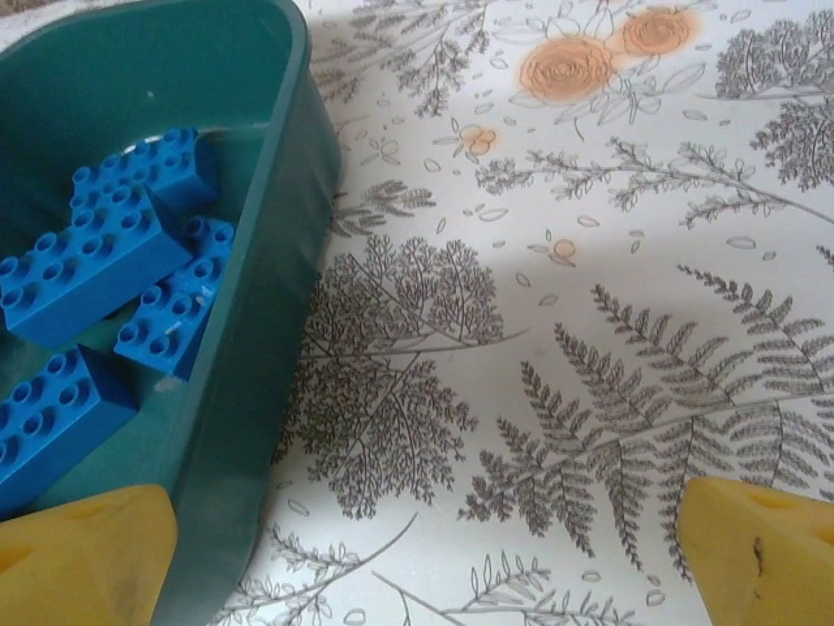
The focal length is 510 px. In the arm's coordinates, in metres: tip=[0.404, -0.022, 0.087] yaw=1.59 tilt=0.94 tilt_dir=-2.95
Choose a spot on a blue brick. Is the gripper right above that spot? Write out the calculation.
Blue brick: pixel (59, 414)
Where the gripper would land: (481, 533)
Gap right in the image ≈ -0.150 m
Gap up in the image ≈ 0.043 m
Image right, in the arm's axes = (cos(yaw), sin(yaw)) = (cos(1.59), sin(1.59)) = (-0.019, 1.000)
Image up, in the arm's axes = (-sin(yaw), cos(yaw)) = (-1.000, -0.019)
Move = gap right · image right + gap up · image up = -0.150 · (-0.019, 1.000) + 0.043 · (-1.000, -0.019) = (-0.040, -0.151) m
Goal = tip + move = (0.404, -0.022) + (-0.040, -0.151) = (0.364, -0.173) m
Length of the move = √((-0.040)² + (-0.151)²) = 0.156 m
Lined up (within 0.02 m)? 0.156 ≥ 0.02, so no
